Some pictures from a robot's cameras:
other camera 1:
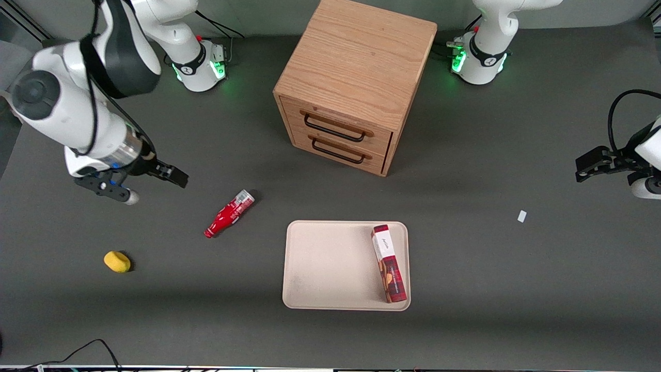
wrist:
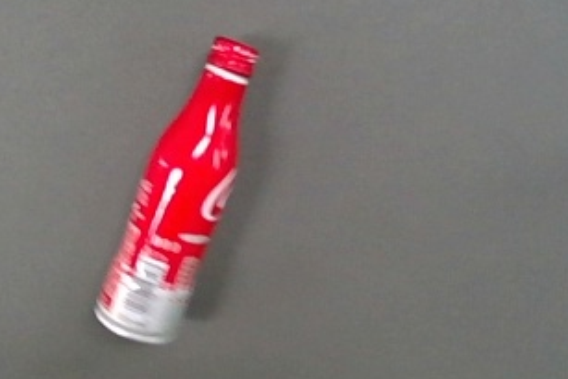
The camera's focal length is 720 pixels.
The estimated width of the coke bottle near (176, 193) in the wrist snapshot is 5.1 centimeters.
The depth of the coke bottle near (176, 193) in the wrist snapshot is 40.9 centimeters.
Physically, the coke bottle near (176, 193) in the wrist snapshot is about 18.8 centimeters in length.
